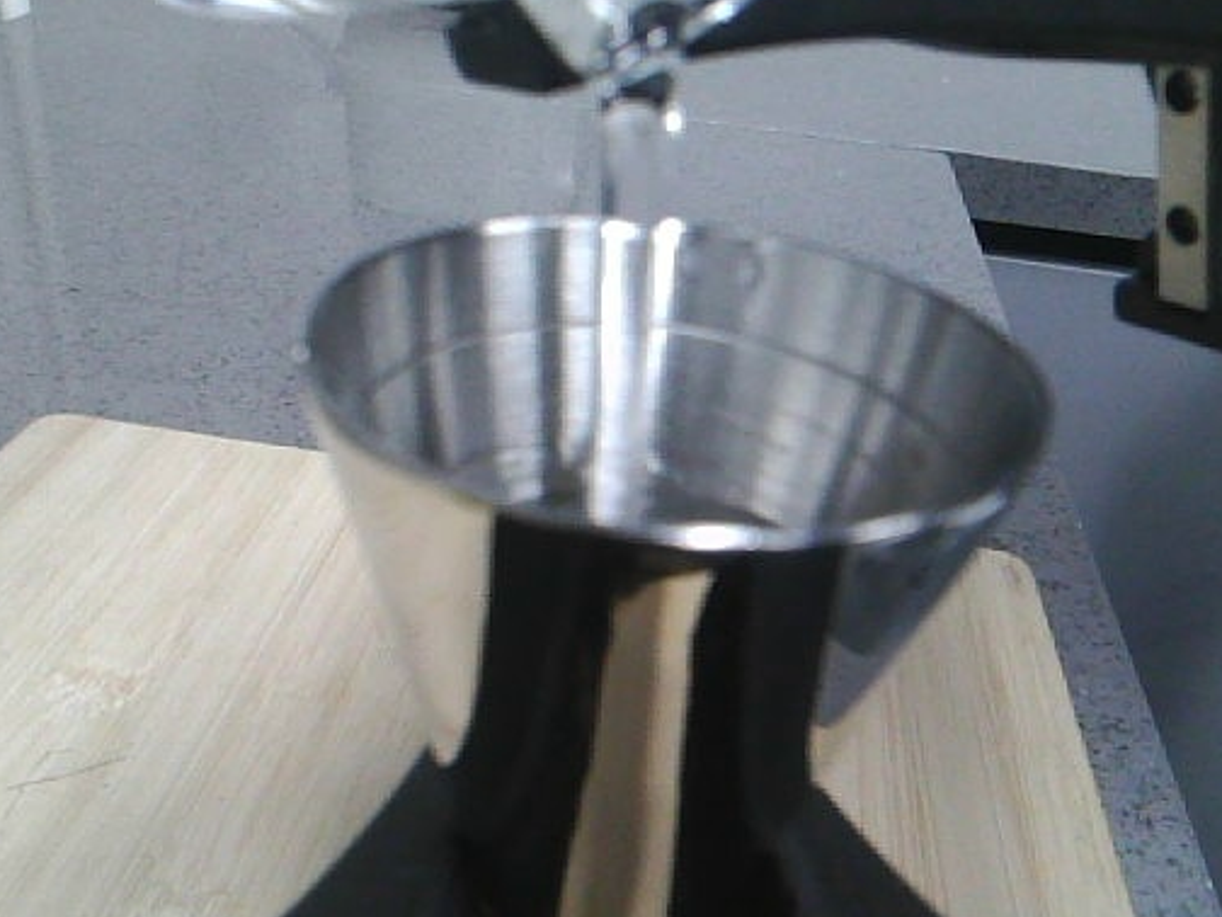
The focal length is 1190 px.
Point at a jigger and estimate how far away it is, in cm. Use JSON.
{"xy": [670, 466], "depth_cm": 10.1}
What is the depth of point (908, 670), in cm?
28.3
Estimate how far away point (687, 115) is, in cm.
74.6
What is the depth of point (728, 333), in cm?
9.7
